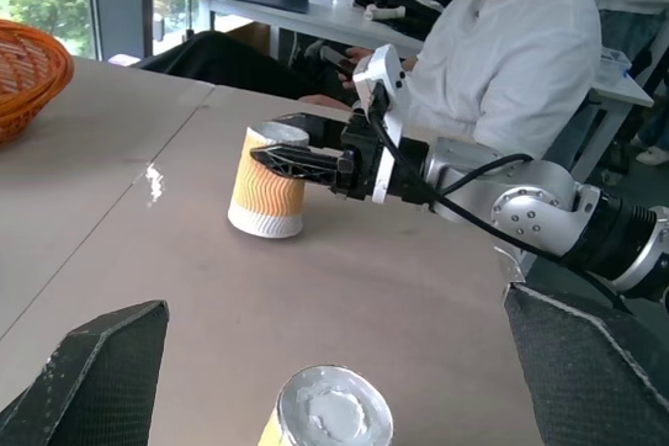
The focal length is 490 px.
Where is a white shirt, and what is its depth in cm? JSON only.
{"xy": [500, 62], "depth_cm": 84.0}
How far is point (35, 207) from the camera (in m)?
0.417
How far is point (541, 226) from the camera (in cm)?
33.7
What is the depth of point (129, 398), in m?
0.081
